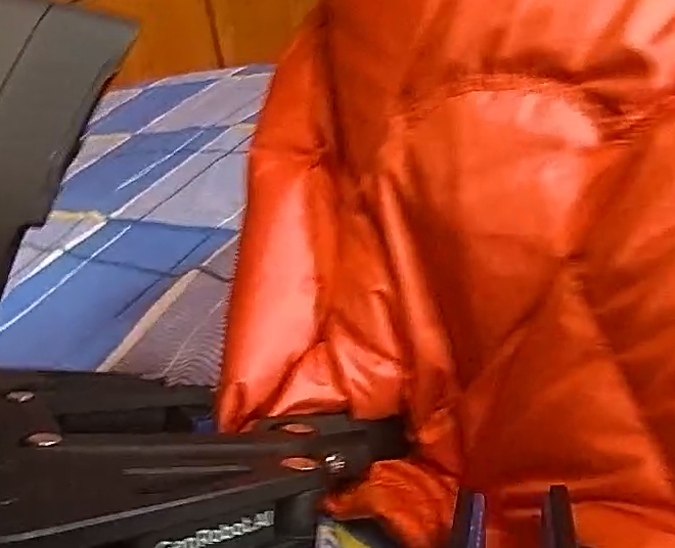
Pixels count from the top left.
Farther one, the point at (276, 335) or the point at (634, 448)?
point at (276, 335)

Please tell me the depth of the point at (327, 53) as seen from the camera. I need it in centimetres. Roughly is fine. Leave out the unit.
19

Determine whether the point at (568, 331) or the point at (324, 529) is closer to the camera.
point at (568, 331)

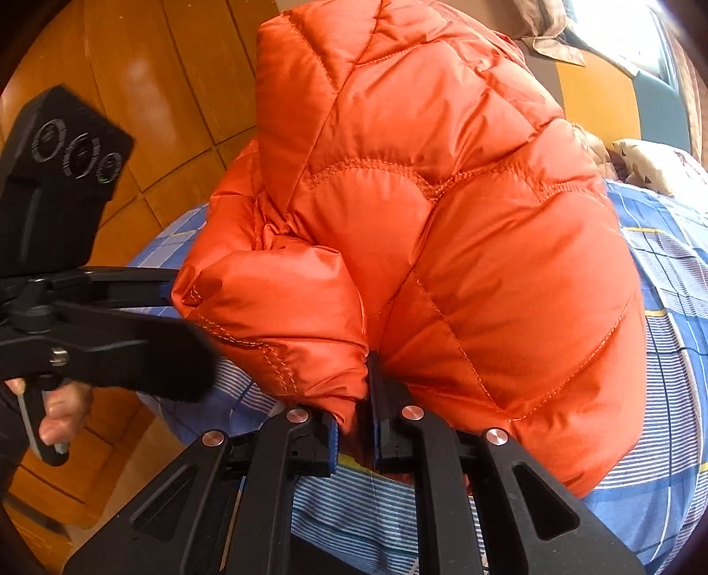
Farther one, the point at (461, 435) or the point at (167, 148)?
point at (167, 148)

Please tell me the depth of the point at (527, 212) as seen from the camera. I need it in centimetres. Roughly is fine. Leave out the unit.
11

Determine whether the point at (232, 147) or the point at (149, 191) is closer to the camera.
point at (149, 191)

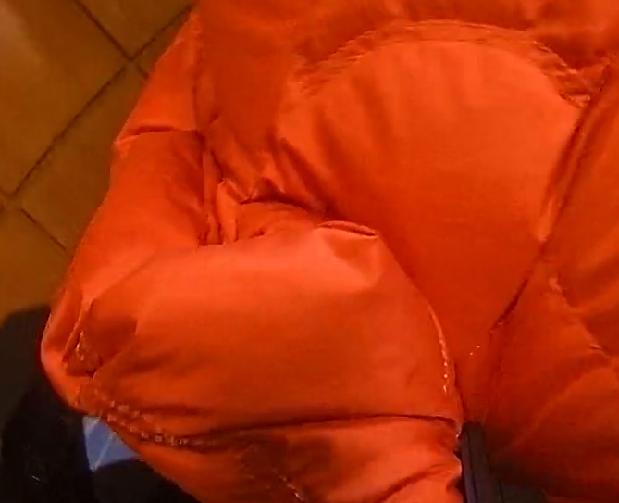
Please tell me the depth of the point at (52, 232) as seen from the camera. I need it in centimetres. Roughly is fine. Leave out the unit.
102

